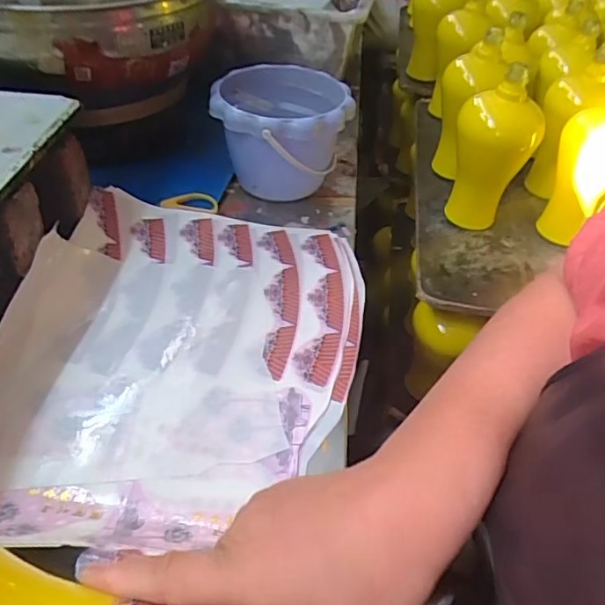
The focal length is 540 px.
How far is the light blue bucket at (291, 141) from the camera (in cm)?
64.4
